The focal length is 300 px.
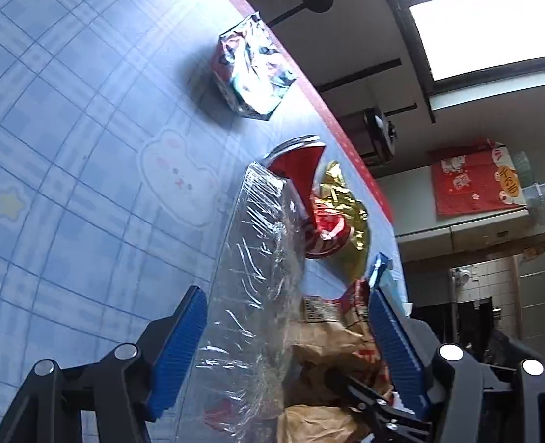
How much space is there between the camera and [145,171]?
0.541 ft

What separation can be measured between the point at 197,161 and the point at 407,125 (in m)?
1.692

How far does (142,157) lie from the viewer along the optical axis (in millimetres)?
164

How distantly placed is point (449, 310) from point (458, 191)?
205.9 centimetres

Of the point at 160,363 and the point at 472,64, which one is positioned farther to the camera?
the point at 472,64

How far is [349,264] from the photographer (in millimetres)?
369

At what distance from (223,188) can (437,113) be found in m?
1.682

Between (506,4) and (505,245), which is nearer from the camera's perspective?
(506,4)

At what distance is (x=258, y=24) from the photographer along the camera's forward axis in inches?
9.87

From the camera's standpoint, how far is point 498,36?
101.8 centimetres

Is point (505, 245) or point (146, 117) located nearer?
point (146, 117)

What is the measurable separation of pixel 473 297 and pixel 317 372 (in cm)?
405.7

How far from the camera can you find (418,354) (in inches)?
2.76

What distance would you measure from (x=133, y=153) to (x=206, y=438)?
0.580 ft

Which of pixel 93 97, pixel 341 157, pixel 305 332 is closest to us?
pixel 93 97

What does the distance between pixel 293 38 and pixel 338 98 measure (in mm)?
442

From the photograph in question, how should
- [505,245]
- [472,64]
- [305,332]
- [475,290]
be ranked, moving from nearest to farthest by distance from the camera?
[305,332] < [472,64] < [505,245] < [475,290]

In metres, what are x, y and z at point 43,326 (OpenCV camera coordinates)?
(-0.101, 0.046, 0.099)

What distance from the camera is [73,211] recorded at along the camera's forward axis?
123 millimetres

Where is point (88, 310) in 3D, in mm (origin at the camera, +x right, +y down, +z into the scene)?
(-88, 42, 120)

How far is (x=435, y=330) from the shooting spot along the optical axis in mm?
2955

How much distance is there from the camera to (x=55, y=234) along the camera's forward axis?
0.371ft

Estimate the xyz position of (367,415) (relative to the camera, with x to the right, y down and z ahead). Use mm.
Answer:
(64, 136, 172)
